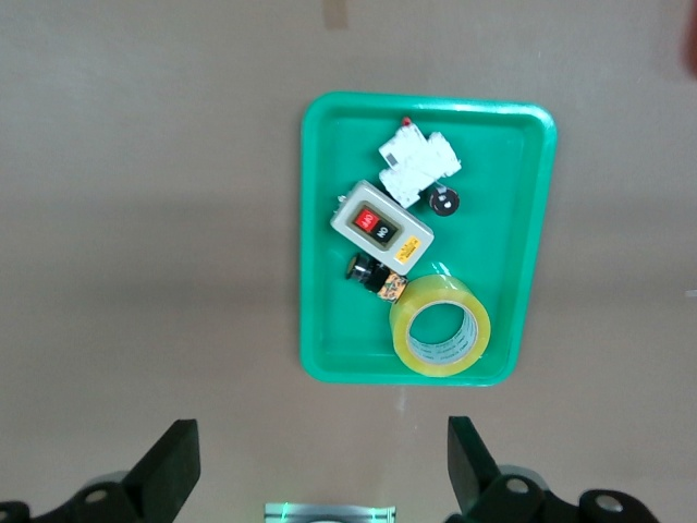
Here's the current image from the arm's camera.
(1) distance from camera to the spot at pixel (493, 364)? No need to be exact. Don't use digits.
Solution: Fifty-three centimetres.
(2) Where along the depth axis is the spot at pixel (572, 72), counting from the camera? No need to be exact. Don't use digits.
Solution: Forty-four centimetres.
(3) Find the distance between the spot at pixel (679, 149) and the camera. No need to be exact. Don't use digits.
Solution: Forty-six centimetres.
